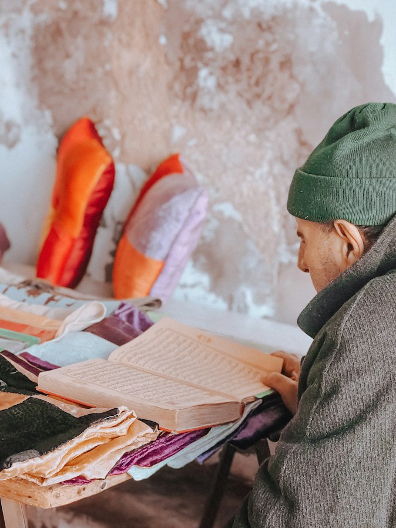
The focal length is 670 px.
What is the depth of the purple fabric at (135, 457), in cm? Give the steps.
Endpoints: (62, 483), (209, 429)
Real size ≈ 27.4 cm
Apparent size = √((209 - 62)² + (483 - 429)²) = 157 px
Depth = focal length · real size / apparent size = 670 · 27.4 / 157 = 116.9 cm
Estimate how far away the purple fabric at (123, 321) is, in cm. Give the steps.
Endpoints: (84, 330), (153, 323)
Real size ≈ 17.0 cm
Apparent size = √((153 - 84)² + (330 - 323)²) = 69 px
Depth = focal length · real size / apparent size = 670 · 17.0 / 69 = 165.1 cm
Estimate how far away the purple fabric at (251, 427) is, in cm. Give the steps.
Endpoints: (200, 462), (277, 392)
Real size ≈ 22.0 cm
Apparent size = √((277 - 200)² + (462 - 392)²) = 104 px
Depth = focal length · real size / apparent size = 670 · 22.0 / 104 = 141.7 cm
